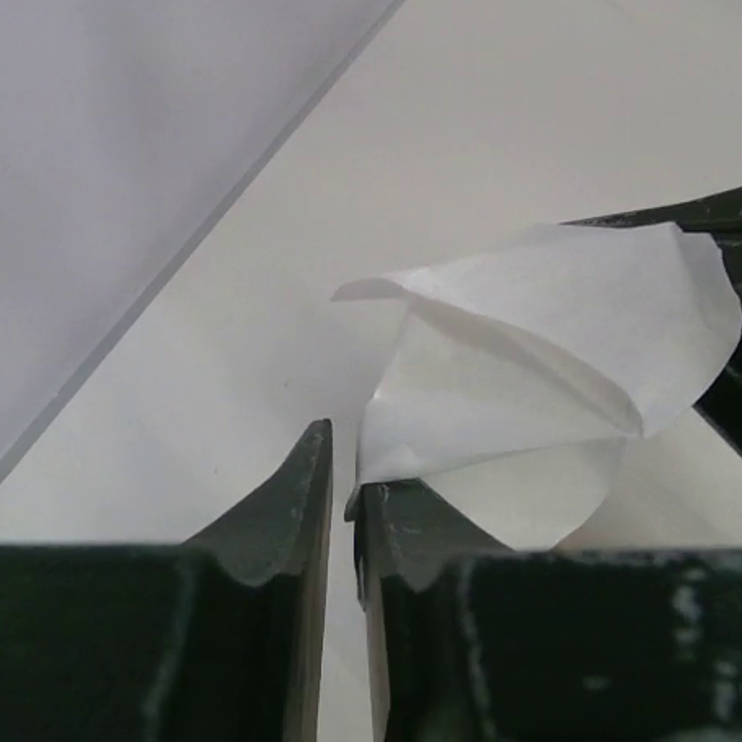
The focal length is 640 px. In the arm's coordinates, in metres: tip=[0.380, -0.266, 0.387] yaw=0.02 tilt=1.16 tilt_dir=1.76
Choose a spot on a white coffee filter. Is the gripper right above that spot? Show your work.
White coffee filter: at (543, 367)
Where the gripper would land: (528, 490)
Error right in the image ≈ 0.047 m
Error up in the image ≈ 0.009 m
Image right, in the arm's axes = (cos(yaw), sin(yaw)) = (cos(0.02), sin(0.02)) = (1.000, 0.020)
Image up, in the arm's axes = (-sin(yaw), cos(yaw)) = (-0.020, 1.000)
Move = error right · image right + error up · image up = 0.047 · (1.000, 0.020) + 0.009 · (-0.020, 1.000) = (0.047, 0.010) m
Goal = tip + move = (0.380, -0.266) + (0.047, 0.010) = (0.427, -0.256) m
Distance to move = √(0.047² + 0.010²) = 0.048 m
Lined up (within 0.02 m)? 0.048 ≥ 0.02, so no
